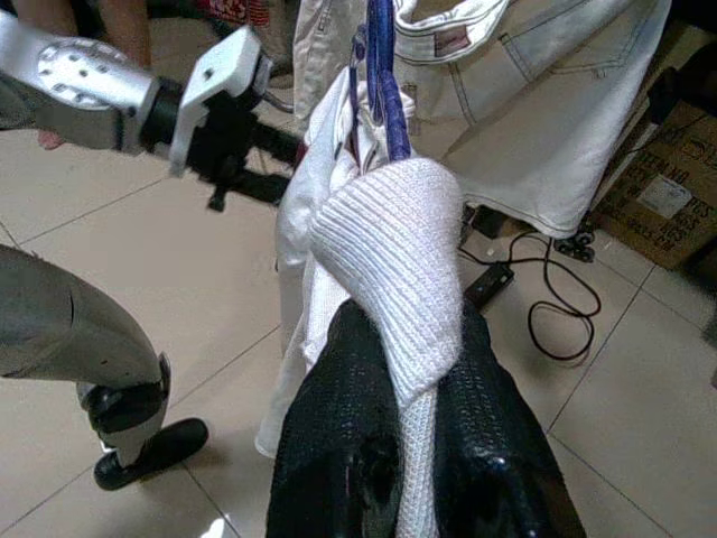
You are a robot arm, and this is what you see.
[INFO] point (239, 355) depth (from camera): 38.7in
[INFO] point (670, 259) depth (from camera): 47.4in
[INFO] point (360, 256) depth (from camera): 2.8in
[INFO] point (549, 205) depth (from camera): 23.8in
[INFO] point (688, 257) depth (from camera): 46.4in
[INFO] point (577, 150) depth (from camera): 22.3in
